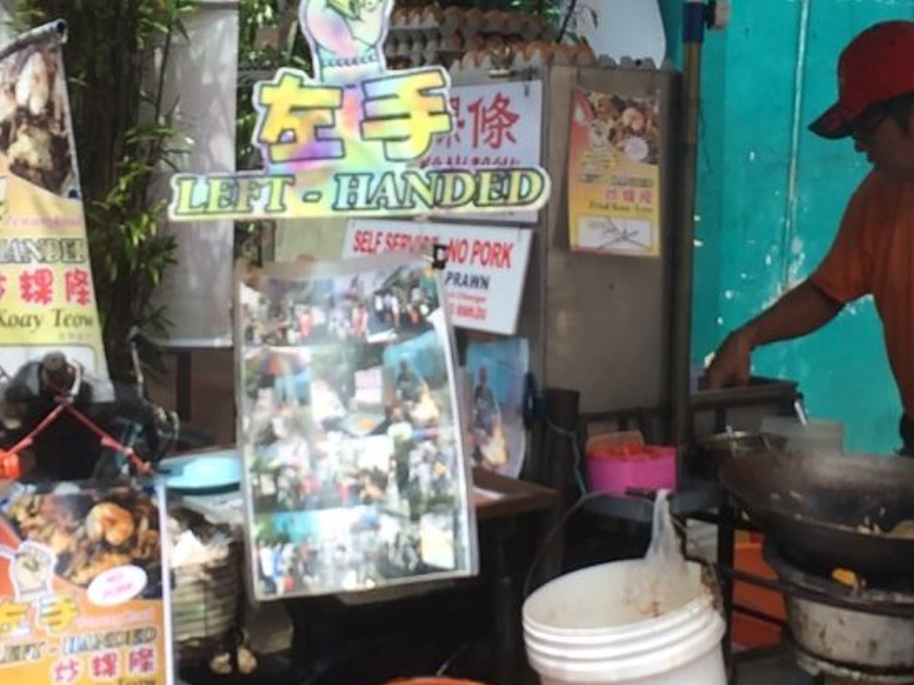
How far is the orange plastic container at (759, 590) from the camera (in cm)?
340.4
